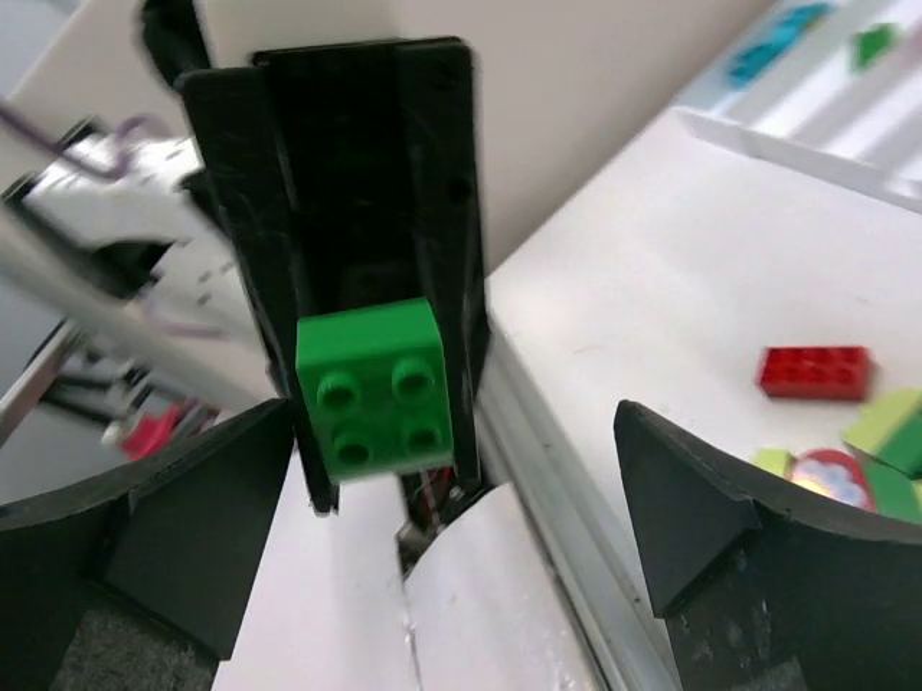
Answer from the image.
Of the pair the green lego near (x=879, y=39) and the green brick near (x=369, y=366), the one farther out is the green lego.
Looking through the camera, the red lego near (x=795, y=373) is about 37.9 cm away.
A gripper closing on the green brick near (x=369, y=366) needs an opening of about 3.1 cm.
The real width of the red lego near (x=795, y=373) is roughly 3.5 cm.
